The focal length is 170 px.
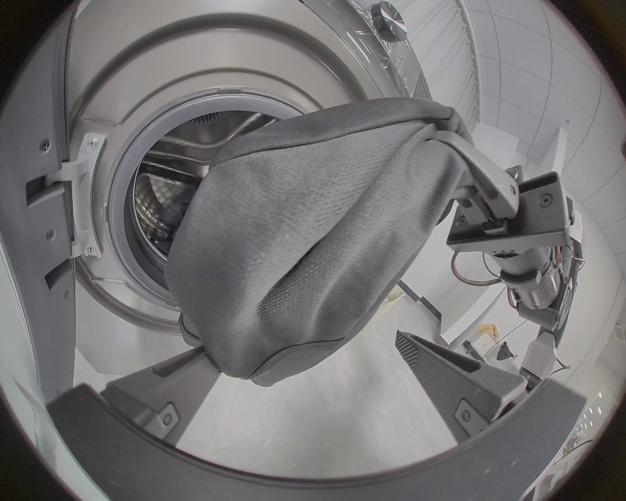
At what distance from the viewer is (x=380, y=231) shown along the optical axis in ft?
0.249

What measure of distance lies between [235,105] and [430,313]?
2773 mm

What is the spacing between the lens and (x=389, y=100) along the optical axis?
0.070 m

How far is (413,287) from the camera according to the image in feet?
7.049

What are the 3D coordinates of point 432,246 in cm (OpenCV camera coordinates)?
(163.7, -4.0, 200.5)

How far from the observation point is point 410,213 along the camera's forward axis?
77 mm

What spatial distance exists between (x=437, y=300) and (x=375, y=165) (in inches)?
107.43

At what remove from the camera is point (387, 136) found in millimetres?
66

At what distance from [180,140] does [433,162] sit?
1.518 feet

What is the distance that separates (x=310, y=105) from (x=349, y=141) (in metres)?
0.144

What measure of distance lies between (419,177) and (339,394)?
74.9 centimetres

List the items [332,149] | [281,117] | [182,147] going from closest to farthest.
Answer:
[332,149], [281,117], [182,147]

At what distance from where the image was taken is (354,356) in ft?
2.449

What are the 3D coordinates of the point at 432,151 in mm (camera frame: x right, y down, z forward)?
(65, -53, 71)

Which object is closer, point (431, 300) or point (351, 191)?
point (351, 191)

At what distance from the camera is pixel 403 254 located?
3.32 inches

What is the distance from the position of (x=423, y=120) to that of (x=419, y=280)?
254.3 centimetres

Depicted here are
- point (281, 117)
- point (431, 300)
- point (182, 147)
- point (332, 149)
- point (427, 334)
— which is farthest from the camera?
point (431, 300)

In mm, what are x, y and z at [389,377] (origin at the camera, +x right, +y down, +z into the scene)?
(408, 678, 714)

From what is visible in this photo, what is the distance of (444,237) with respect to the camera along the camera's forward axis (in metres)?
1.896

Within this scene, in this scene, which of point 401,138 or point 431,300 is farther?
point 431,300

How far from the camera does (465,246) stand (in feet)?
0.393

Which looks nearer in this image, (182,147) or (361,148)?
(361,148)
